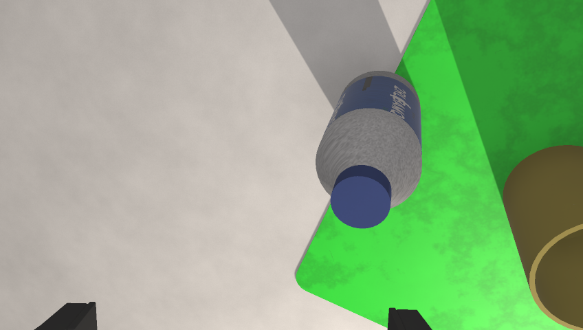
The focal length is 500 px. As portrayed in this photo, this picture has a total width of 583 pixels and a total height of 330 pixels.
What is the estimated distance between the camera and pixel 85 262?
20.23 inches

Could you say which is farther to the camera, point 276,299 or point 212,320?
point 212,320

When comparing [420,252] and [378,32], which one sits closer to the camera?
[378,32]

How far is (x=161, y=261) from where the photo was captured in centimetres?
49.0

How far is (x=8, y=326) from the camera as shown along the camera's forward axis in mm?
587

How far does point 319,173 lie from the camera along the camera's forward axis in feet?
0.959

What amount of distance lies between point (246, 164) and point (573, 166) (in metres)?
0.242

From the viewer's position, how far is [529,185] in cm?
33.5

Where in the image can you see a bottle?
(371, 148)

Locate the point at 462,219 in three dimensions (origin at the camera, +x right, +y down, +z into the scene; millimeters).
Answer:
(136, 44, 398)

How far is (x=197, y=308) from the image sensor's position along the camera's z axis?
0.506 m

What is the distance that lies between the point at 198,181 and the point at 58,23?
6.77 inches

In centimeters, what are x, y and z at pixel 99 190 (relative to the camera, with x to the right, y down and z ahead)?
(-18.1, 2.4, 46.9)

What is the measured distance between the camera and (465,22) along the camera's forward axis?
1.101ft

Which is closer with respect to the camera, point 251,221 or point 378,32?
point 378,32

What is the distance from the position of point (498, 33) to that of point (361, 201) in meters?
0.171

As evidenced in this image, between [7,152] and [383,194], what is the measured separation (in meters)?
0.391

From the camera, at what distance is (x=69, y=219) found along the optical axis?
49.4cm
